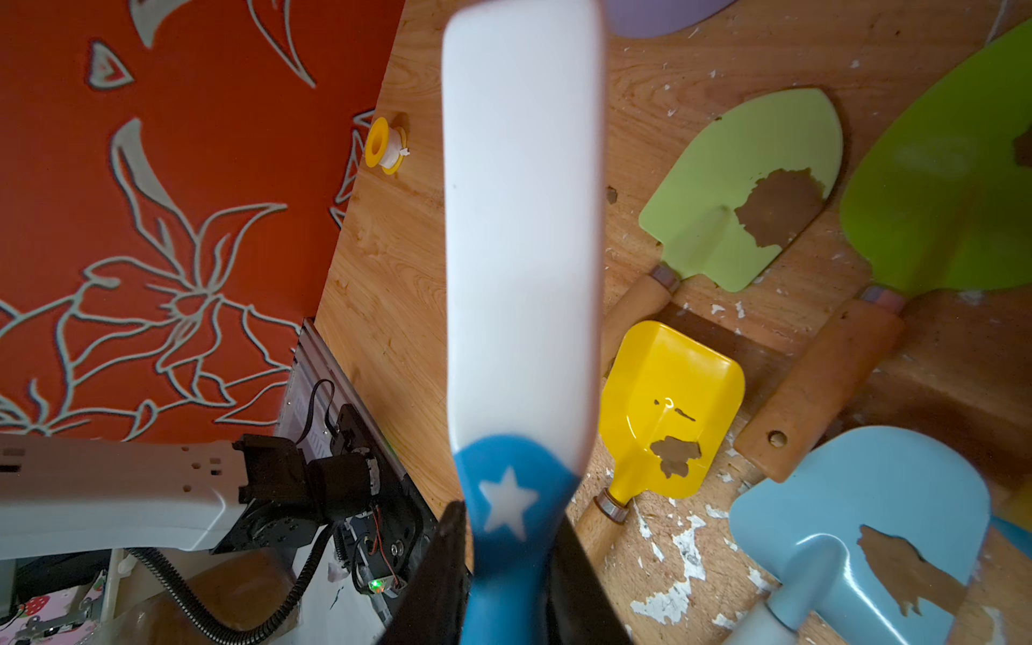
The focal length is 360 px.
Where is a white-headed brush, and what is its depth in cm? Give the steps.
Position in the image: (522, 224)
Opposite edges: (448, 322), (599, 322)
Size in pixels = 599 - 448 = 151 px
Physical size ≈ 2.7 cm
Depth = focal length * physical size / size in pixels = 360 * 2.7 / 151 = 6.4 cm
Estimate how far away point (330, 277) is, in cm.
56.4
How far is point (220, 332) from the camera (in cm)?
54.8
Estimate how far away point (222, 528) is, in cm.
29.3
